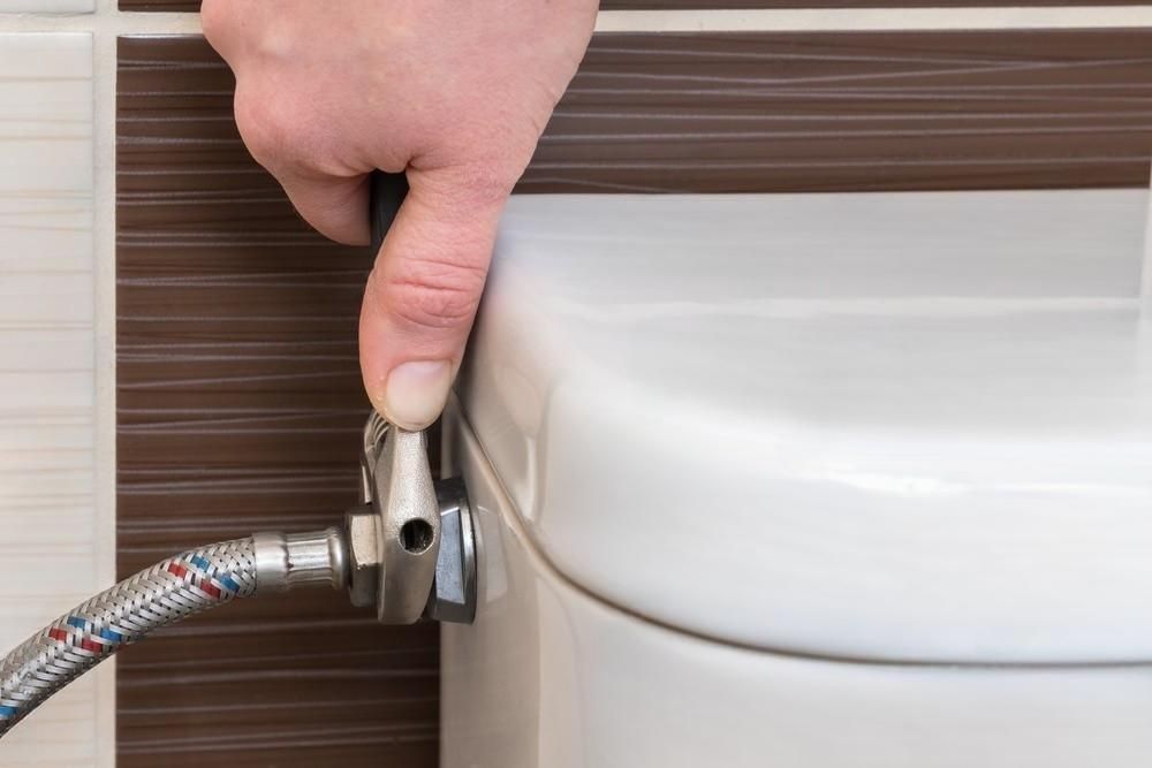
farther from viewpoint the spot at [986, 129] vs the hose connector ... spot at [986, 129]
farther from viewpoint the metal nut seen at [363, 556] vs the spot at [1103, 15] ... spot at [1103, 15]
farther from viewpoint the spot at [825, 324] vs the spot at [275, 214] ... spot at [275, 214]
